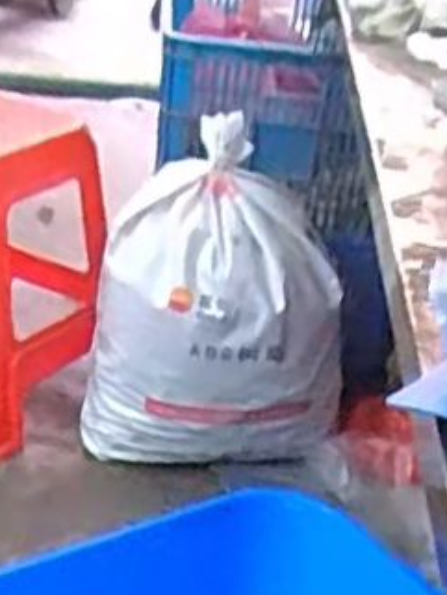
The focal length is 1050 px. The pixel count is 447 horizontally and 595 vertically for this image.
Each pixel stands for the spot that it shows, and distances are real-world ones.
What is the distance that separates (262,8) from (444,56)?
1.090m

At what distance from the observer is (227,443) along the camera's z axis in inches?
65.78

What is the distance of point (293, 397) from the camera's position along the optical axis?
160.8 centimetres

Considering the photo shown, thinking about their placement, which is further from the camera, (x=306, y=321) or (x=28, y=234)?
(x=28, y=234)

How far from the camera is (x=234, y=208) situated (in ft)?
5.021

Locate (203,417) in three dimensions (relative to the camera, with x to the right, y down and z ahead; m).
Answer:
(-0.032, 0.186, 1.623)

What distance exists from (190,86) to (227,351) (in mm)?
519

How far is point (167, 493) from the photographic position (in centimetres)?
171.2

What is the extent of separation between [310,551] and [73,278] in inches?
30.09

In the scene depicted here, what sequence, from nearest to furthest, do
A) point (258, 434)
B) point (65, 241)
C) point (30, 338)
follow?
point (258, 434) → point (30, 338) → point (65, 241)

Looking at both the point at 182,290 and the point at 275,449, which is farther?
the point at 275,449

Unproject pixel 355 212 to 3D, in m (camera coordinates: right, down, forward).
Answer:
(0.213, -0.136, 1.753)

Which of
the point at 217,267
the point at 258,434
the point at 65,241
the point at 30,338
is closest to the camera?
the point at 217,267

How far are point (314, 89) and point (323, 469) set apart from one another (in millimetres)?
594

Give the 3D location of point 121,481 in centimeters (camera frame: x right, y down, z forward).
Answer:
(-16.9, 30.4, 172.6)

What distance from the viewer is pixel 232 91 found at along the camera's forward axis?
70.42 inches

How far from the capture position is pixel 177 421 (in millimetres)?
1626

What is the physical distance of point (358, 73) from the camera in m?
1.368

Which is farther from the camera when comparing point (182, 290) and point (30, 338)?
point (30, 338)

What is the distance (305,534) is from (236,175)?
1.802 ft

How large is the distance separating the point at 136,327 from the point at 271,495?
36.0 cm

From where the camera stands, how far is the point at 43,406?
6.587ft

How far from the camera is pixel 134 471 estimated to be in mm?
1722
